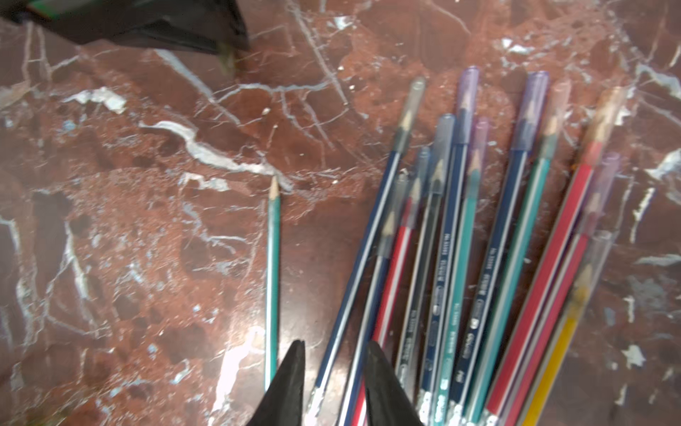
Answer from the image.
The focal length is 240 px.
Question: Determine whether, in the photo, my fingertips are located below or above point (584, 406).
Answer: The fingertips appear above point (584, 406) in the photo.

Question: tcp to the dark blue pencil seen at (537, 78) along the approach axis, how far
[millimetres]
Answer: 95 millimetres from the fingertips.

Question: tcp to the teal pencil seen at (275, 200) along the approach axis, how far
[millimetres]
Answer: 80 millimetres from the fingertips.

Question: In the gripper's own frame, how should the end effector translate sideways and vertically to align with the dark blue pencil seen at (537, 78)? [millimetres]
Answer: You'd move 118 millimetres to the right and 92 millimetres up.

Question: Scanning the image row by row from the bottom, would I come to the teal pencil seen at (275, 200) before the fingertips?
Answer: No.

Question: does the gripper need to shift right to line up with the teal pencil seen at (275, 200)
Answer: no

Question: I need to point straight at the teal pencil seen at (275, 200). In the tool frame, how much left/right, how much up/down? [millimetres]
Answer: Aligning the claw with the teal pencil seen at (275, 200) in the end effector's frame takes 39 millimetres to the left and 27 millimetres up.

